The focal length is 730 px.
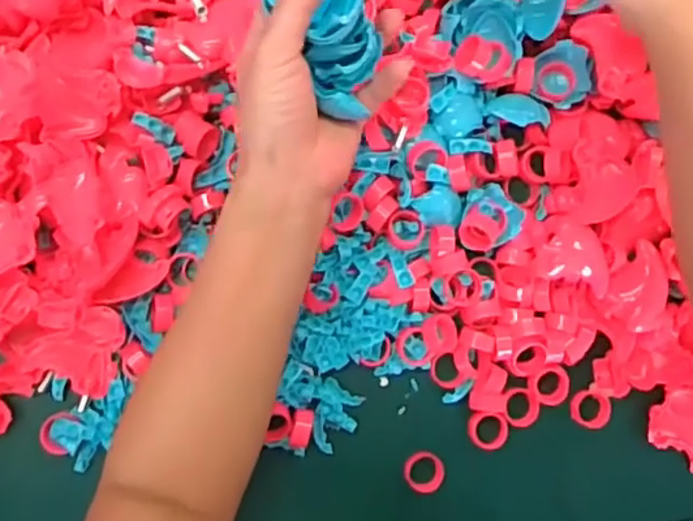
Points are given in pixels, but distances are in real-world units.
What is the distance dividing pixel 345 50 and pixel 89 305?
21.9cm

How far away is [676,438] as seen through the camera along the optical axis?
530 mm

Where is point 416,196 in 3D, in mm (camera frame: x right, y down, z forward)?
(48, -44, 499)

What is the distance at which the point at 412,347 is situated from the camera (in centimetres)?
50.5

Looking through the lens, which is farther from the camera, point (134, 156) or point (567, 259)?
point (567, 259)

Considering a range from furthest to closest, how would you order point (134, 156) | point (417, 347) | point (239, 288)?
point (417, 347) > point (134, 156) > point (239, 288)

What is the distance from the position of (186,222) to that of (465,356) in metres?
0.211

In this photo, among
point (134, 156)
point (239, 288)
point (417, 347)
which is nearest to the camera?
point (239, 288)

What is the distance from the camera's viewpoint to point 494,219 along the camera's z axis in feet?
1.628

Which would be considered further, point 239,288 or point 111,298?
point 111,298

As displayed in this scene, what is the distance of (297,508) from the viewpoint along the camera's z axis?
1.610 feet

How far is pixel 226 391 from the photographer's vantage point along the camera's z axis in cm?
39.8

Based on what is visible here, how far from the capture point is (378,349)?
503mm

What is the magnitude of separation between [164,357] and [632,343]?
1.055ft

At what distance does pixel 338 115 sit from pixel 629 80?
0.240 meters

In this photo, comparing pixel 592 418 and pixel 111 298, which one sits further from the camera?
pixel 592 418

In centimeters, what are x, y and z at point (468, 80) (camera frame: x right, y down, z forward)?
(8.4, -12.4, 50.2)

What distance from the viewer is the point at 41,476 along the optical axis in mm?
488

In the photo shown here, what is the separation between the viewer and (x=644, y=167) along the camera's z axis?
50.7 cm

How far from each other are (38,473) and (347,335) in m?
0.226

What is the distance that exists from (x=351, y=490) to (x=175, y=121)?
0.903 feet

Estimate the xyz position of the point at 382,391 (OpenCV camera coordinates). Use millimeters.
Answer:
(25, 92, 512)

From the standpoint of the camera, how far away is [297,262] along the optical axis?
398mm
